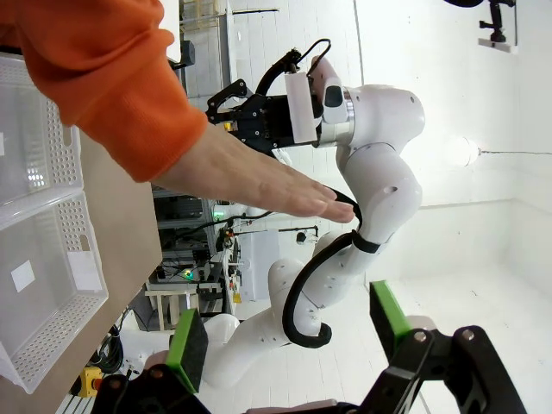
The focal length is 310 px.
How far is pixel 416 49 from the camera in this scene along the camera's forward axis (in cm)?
330.2

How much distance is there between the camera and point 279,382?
263.9 centimetres

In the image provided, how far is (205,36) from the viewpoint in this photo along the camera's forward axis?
131.38 inches

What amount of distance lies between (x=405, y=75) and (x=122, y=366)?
4056 millimetres

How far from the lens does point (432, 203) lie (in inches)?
153.46

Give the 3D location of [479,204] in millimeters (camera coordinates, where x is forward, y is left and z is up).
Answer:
(3830, -3033, 130)

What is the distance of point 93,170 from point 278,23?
139.98 inches

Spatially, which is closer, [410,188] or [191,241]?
[410,188]

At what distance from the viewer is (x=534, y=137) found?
3.136 m

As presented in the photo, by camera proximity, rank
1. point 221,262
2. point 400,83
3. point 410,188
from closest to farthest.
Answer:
point 410,188 → point 221,262 → point 400,83

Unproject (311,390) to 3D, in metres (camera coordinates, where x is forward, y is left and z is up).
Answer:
(2.493, -0.380, -1.587)

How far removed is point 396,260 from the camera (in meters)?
4.157

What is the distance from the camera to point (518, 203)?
3634 mm

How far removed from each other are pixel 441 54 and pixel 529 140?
178.6 centimetres

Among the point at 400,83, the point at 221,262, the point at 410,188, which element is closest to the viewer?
the point at 410,188

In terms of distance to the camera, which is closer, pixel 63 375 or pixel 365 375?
pixel 63 375

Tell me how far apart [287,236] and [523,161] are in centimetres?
364.7

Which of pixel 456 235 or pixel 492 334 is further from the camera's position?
pixel 456 235

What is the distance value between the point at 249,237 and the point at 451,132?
303.4cm

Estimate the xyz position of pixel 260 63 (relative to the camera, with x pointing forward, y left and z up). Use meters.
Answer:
(3.522, 0.116, 1.835)

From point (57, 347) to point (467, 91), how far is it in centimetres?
462.8

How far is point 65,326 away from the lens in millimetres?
435

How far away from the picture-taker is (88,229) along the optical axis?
49.4 cm
